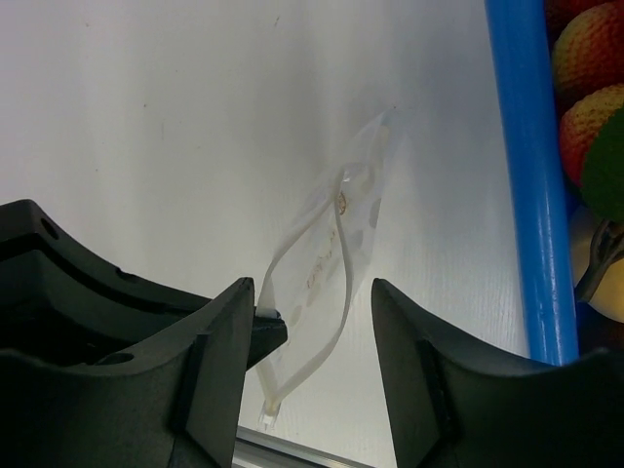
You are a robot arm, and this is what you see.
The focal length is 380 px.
> Can you tell how far the spot at [124, 257] is from the camera in cm? A rough figure will do. Tell me briefly.
Around 43 centimetres.
> Has the spot at [259, 334] got more than 40 centimetres of space between it and the camera?
nope
> How far does the camera sit from the spot at [346, 348] in cm? A rough figure will do. Tell me briefly.
Roughly 34 centimetres from the viewpoint.
> Tell me how far into the scene the spot at [22, 264] sits, measured from the camera. (in cm) A rough figure will do. Tell me briefly.
Close to 9 centimetres.
> which one closer to camera, the spot at [527, 104] or the spot at [370, 163]? Tell me briefly.
It looks like the spot at [527, 104] is nearer.
> Tell me the distance from the camera to the spot at [391, 179]. (in cm) A rough figure will do. Tell me briefly.
29 centimetres, roughly.
